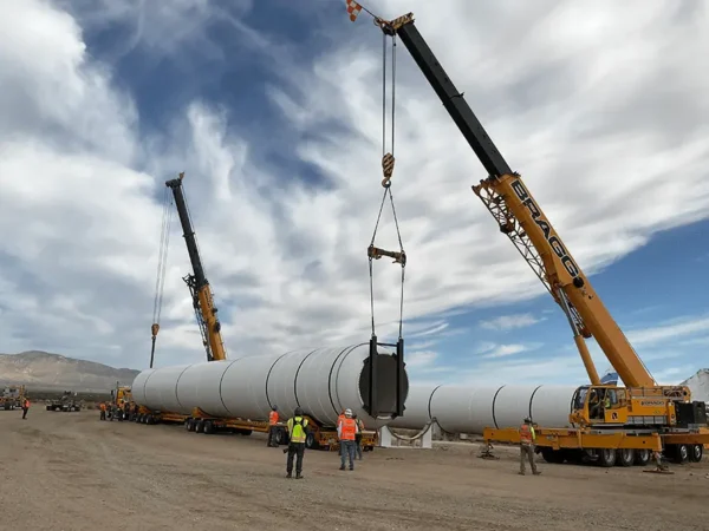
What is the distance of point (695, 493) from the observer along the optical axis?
46.4 feet

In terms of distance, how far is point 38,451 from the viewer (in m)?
20.3

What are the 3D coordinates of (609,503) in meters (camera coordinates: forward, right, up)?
(12.38, 4.91, -4.59)

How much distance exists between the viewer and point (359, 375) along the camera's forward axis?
69.4 ft

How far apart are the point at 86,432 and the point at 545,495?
2427 cm

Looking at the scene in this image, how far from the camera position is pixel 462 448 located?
2764 cm

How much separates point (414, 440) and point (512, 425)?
24.1 feet

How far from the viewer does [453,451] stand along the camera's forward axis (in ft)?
84.1

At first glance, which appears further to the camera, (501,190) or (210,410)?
(210,410)

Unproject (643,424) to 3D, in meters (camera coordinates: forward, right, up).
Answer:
(21.25, 9.57, -5.26)

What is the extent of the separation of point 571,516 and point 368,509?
133 inches

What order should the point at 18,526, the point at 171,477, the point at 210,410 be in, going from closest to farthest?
1. the point at 18,526
2. the point at 171,477
3. the point at 210,410

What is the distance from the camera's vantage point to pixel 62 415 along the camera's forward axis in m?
49.1

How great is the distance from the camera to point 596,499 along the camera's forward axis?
42.0 feet

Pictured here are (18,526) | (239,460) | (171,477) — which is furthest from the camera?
(239,460)

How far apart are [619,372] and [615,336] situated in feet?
4.04

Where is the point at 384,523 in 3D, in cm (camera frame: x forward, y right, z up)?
(942, 44, -379)

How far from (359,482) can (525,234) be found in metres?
11.5

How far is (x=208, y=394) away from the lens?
3086cm

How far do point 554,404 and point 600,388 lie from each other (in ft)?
24.1

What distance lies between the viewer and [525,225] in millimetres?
21828

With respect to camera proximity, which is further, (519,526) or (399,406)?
(399,406)

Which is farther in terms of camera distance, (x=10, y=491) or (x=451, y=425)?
(x=451, y=425)
